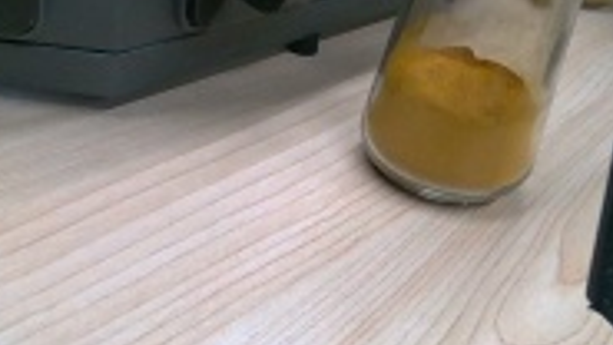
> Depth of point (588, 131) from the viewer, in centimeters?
40.4 cm
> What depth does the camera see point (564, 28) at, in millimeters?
299 mm
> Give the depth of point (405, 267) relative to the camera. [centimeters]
28.6 cm
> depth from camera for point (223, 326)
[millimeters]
242 mm
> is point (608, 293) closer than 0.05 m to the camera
No
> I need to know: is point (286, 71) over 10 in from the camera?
Yes
